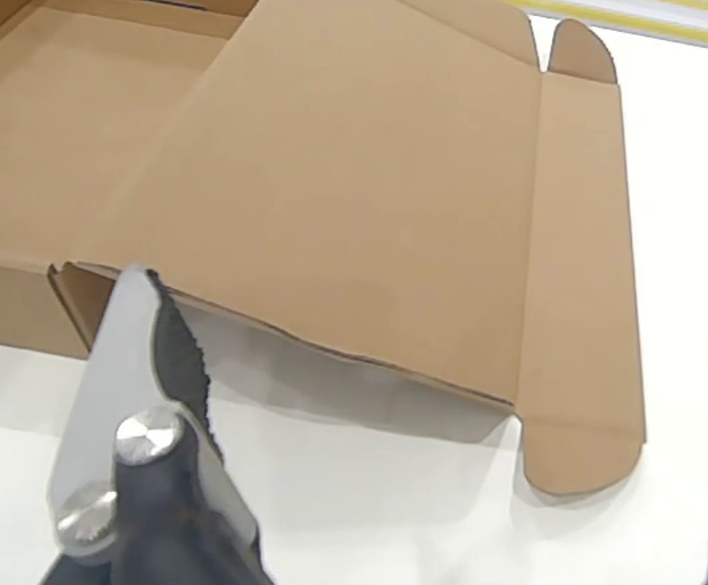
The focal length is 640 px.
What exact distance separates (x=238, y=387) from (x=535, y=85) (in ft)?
1.022

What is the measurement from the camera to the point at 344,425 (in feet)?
1.011

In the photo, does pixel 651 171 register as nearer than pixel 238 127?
No

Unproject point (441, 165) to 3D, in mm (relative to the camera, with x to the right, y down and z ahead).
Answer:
(51, -75, 375)

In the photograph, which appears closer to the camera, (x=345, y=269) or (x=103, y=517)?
(x=103, y=517)

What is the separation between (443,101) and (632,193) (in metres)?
0.142

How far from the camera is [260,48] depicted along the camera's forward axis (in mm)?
388

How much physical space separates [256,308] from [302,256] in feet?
0.123

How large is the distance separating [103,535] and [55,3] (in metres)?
0.546

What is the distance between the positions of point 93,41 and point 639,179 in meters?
0.409

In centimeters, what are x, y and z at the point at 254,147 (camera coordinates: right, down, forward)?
(-5.0, -7.5, 34.1)

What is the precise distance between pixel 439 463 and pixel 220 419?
4.00 inches

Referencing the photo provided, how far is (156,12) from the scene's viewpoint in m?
0.523

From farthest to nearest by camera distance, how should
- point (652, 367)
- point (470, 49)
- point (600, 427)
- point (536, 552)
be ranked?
point (470, 49) > point (652, 367) > point (600, 427) > point (536, 552)

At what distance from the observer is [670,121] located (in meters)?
0.452

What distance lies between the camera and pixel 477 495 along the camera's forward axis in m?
0.285

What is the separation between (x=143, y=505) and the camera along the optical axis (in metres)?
0.083

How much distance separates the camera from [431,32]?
459mm

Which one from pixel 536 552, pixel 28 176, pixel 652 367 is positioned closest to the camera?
pixel 536 552

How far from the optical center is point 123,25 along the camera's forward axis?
0.509m

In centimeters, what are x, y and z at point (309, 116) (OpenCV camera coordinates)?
(-2.5, -9.9, 36.7)

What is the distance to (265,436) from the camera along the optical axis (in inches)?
12.08

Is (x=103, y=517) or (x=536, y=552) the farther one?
(x=536, y=552)
